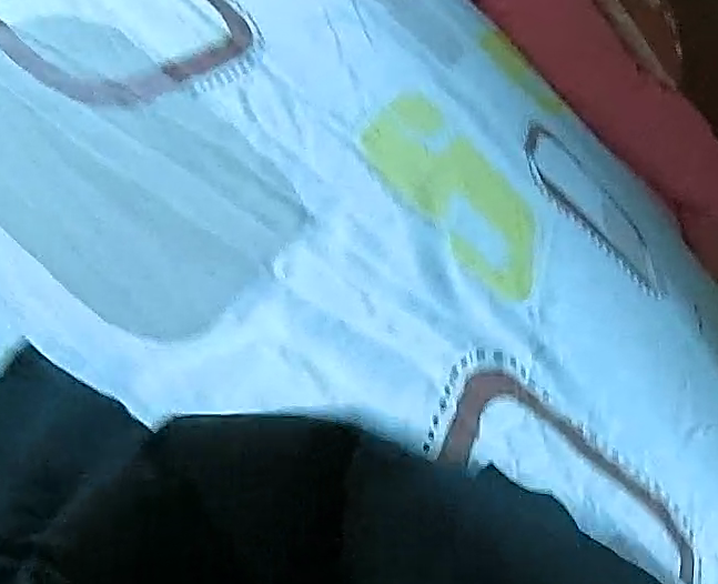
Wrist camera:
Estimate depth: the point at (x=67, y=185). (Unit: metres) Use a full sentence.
Along the camera's viewing axis, the point at (x=67, y=185) is 0.260 meters out.

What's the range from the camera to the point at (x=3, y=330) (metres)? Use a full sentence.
The point at (x=3, y=330) is at a depth of 0.206 meters.

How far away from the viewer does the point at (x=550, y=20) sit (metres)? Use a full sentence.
Relative to the camera, the point at (x=550, y=20) sits at a depth of 1.013 meters.

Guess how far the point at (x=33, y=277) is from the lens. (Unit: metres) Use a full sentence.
The photo places the point at (x=33, y=277) at a depth of 0.226 meters.

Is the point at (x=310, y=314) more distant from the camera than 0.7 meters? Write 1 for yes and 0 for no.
0

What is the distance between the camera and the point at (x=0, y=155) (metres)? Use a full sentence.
Looking through the camera, the point at (x=0, y=155) is about 0.243 meters away.

